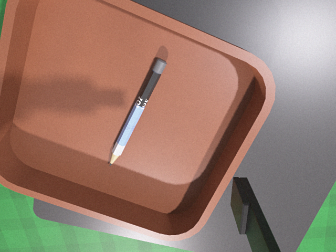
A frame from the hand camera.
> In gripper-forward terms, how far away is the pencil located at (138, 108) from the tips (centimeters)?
Still 11 cm.
